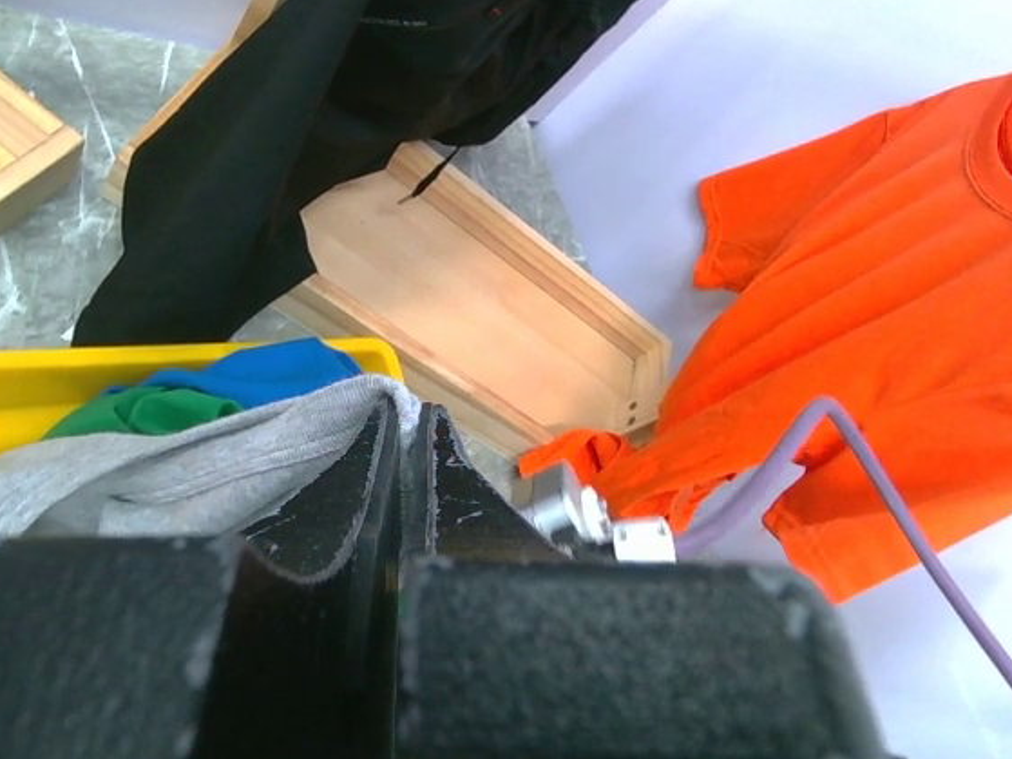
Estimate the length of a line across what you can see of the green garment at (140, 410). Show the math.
Real size ≈ 10.2 cm
Edges: (70, 413), (242, 408)
Apparent size = √((242 − 70)² + (413 − 408)²) = 172 px
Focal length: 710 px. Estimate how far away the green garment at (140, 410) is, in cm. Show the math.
Depth = focal length × real size ÷ apparent size = 710 × 10.2 ÷ 172 = 42.1 cm
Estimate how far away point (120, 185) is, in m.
0.527
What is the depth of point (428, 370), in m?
0.592
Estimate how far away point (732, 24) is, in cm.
77.1
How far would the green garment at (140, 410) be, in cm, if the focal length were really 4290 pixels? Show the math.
Depth = focal length × real size ÷ apparent size = 4290 × 10.2 ÷ 172 = 254.4 cm
